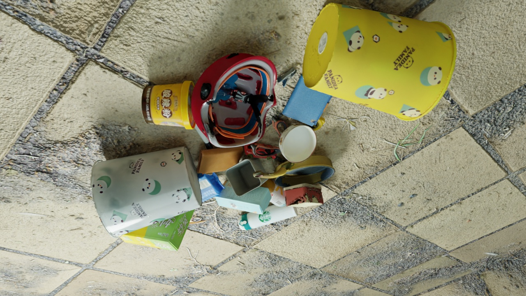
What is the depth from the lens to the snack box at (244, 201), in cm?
123.1
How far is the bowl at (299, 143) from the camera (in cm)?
109.0
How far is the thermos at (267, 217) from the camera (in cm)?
142.7
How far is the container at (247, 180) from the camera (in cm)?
115.9
